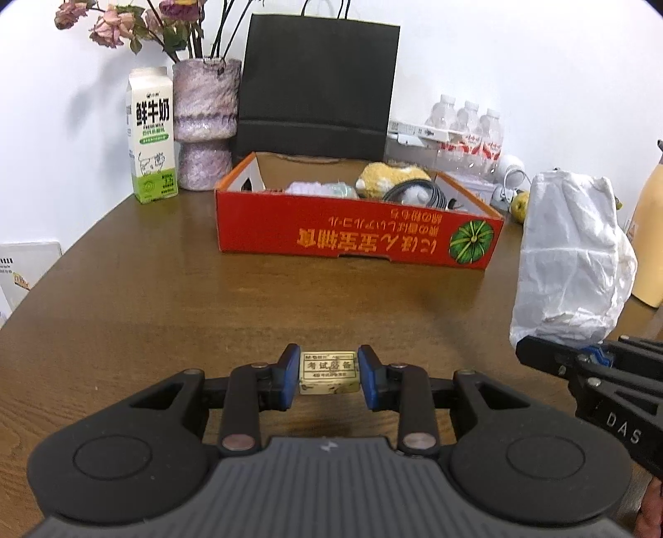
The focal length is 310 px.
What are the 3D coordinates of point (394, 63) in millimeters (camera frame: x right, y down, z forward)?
(105, -348, 410)

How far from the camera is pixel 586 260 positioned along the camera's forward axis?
0.122m

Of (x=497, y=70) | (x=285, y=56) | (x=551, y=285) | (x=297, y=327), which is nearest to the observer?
(x=551, y=285)

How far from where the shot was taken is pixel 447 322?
261 millimetres

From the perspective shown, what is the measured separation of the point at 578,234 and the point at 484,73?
626 mm

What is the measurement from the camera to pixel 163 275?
0.276 meters

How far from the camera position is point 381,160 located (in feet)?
1.658

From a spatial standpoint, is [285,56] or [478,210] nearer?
[478,210]

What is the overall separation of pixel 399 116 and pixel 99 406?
2.208ft

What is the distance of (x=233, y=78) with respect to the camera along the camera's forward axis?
42.3 cm

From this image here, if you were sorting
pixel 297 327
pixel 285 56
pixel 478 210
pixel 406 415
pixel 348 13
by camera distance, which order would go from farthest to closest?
pixel 348 13 > pixel 285 56 > pixel 478 210 > pixel 297 327 > pixel 406 415

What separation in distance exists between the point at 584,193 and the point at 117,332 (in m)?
0.333

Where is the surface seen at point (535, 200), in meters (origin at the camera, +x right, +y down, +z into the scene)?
(0.122, -0.045, 0.150)

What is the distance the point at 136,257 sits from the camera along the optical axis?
299mm

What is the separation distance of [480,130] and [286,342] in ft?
2.085

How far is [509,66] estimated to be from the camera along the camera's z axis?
508 mm

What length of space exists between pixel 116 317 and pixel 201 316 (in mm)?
80

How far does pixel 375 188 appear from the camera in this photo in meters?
0.395

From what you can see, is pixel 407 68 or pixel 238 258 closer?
pixel 238 258

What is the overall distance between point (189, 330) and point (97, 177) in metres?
0.606

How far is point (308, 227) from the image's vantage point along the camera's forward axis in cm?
31.1

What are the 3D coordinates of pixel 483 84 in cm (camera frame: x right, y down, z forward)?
(34.9, -43.3, 53.8)

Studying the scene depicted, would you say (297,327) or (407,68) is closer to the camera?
(297,327)
